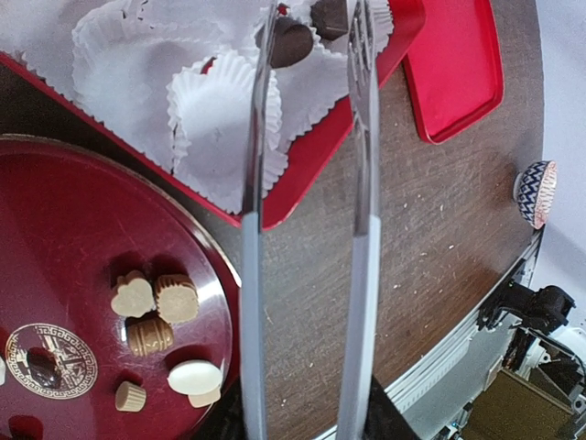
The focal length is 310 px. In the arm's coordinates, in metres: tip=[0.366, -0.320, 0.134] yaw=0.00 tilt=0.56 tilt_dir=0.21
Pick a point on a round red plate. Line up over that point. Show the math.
Round red plate: at (82, 222)
Spot straight below the gripper: (206, 262)
Gap right in the image ≈ -0.073 m
Gap up in the image ≈ 0.039 m
Image right, in the arm's axes = (cos(yaw), sin(yaw)) = (cos(0.00), sin(0.00)) = (1.000, 0.000)
Image up, in the arm's axes = (-sin(yaw), cos(yaw)) = (0.000, 1.000)
Move = gap right × image right + gap up × image up = -0.073 × (1.000, 0.000) + 0.039 × (0.000, 1.000) = (-0.073, 0.039) m
New position = tip + move = (0.366, -0.320) + (-0.073, 0.039) = (0.293, -0.281) m
Distance to move = √((-0.073)² + 0.039²) = 0.083 m
Lined up already (within 0.02 m)? 0.083 ≥ 0.02, so no
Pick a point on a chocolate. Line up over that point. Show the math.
Chocolate: at (294, 37)
Spot straight below the gripper: (206, 262)
Gap right in the image ≈ 0.049 m
Gap up in the image ≈ 0.135 m
Image right, in the arm's axes = (cos(yaw), sin(yaw)) = (cos(0.00), sin(0.00)) = (1.000, 0.000)
Image up, in the arm's axes = (-sin(yaw), cos(yaw)) = (0.000, 1.000)
Move = gap right × image right + gap up × image up = 0.049 × (1.000, 0.000) + 0.135 × (0.000, 1.000) = (0.049, 0.135) m
New position = tip + move = (0.366, -0.320) + (0.049, 0.135) = (0.415, -0.185) m
Distance to move = √(0.049² + 0.135²) = 0.144 m
Lined up already (within 0.02 m)? 0.144 ≥ 0.02, so no
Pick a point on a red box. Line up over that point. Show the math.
Red box: at (312, 150)
Spot straight below the gripper: (206, 262)
Gap right in the image ≈ 0.055 m
Gap up in the image ≈ 0.069 m
Image right, in the arm's axes = (cos(yaw), sin(yaw)) = (cos(0.00), sin(0.00)) = (1.000, 0.000)
Image up, in the arm's axes = (-sin(yaw), cos(yaw)) = (0.000, 1.000)
Move = gap right × image right + gap up × image up = 0.055 × (1.000, 0.000) + 0.069 × (0.000, 1.000) = (0.055, 0.069) m
New position = tip + move = (0.366, -0.320) + (0.055, 0.069) = (0.421, -0.251) m
Distance to move = √(0.055² + 0.069²) = 0.088 m
Lined up already (within 0.02 m)? 0.088 ≥ 0.02, so no
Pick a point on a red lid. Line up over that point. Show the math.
Red lid: at (452, 63)
Spot straight below the gripper: (206, 262)
Gap right in the image ≈ 0.251 m
Gap up in the image ≈ 0.161 m
Image right, in the arm's axes = (cos(yaw), sin(yaw)) = (cos(0.00), sin(0.00)) = (1.000, 0.000)
Image up, in the arm's axes = (-sin(yaw), cos(yaw)) = (0.000, 1.000)
Move = gap right × image right + gap up × image up = 0.251 × (1.000, 0.000) + 0.161 × (0.000, 1.000) = (0.251, 0.161) m
New position = tip + move = (0.366, -0.320) + (0.251, 0.161) = (0.617, -0.159) m
Distance to move = √(0.251² + 0.161²) = 0.298 m
Lined up already (within 0.02 m)? 0.298 ≥ 0.02, so no
